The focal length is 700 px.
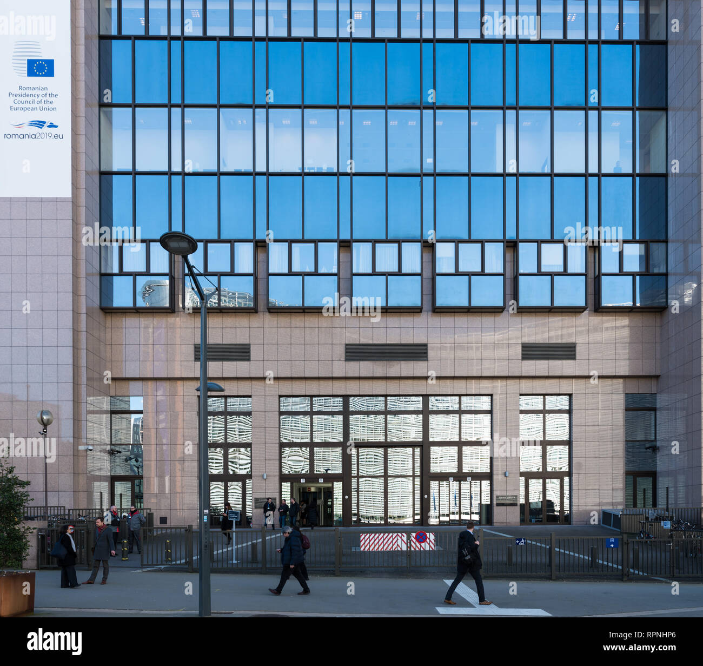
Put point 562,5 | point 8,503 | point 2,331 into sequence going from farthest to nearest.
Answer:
point 562,5 → point 2,331 → point 8,503

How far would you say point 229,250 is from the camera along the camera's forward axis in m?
33.8

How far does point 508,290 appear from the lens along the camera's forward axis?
34.3 meters

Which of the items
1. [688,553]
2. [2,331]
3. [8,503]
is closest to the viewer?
[8,503]

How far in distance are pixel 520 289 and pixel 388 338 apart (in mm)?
6833

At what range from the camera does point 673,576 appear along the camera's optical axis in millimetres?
18875

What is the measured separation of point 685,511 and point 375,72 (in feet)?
80.8

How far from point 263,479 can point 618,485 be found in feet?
57.1

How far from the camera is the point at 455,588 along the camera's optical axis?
14.9 meters

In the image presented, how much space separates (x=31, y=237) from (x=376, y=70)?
17.9 metres

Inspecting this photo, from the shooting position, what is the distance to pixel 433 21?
113 feet

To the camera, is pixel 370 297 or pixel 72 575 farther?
pixel 370 297

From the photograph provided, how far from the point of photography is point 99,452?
32469mm

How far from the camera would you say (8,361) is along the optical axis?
29297mm

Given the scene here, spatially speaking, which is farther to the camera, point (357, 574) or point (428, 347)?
point (428, 347)

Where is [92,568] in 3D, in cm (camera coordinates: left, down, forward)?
(656, 598, 1778)

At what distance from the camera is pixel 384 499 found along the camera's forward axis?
1366 inches

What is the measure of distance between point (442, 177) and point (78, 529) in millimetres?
22742

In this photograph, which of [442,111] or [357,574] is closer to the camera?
[357,574]

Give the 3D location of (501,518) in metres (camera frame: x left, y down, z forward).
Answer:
(-7.30, 9.05, 34.22)

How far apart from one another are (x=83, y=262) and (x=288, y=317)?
9.63 meters

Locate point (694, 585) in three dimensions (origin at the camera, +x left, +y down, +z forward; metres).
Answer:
(-8.81, 6.47, 18.00)

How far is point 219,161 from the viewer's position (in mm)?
34094
